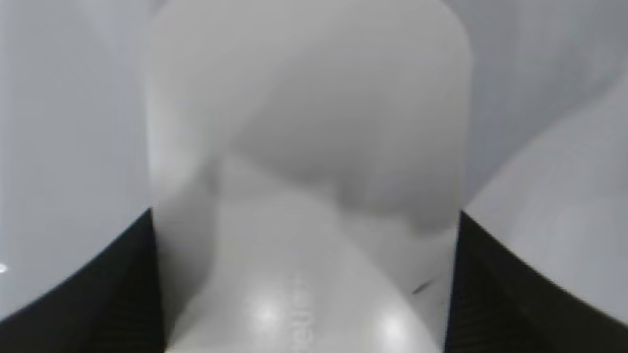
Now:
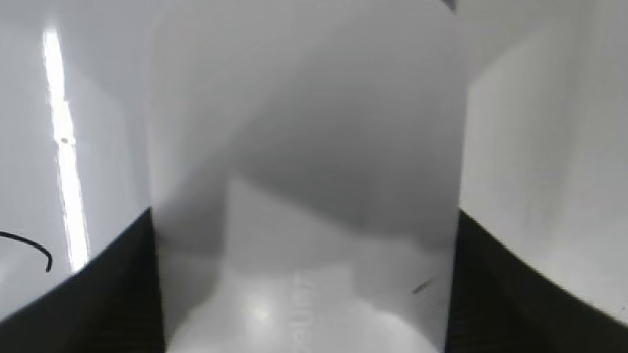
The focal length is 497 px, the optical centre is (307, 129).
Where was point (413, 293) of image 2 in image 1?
moved
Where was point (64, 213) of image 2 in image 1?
out of view
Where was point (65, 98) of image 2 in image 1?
out of view
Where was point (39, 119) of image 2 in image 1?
out of view
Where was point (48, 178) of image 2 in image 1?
out of view
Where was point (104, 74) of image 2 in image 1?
out of view
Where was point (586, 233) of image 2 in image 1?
out of view
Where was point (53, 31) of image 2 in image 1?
out of view
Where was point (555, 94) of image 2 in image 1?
out of view
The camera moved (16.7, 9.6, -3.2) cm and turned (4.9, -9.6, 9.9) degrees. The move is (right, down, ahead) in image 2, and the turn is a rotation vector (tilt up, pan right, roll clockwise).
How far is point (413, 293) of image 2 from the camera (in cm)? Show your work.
In image 1: it moved, so can't triangulate
Estimated depth: about 10.3 cm
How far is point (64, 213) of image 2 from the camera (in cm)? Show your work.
In image 1: out of view, so can't triangulate
Estimated depth: about 17.5 cm
